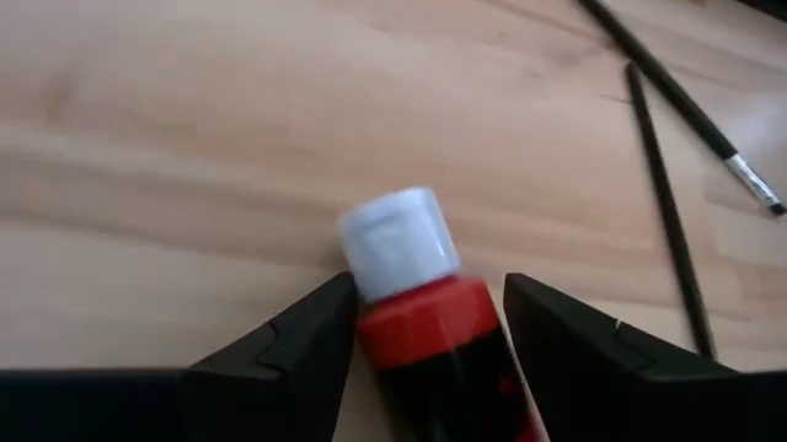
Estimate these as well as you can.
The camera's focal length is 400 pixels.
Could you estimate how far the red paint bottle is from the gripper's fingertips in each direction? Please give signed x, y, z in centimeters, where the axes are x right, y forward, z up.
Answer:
(-0.4, -2.0, -0.3)
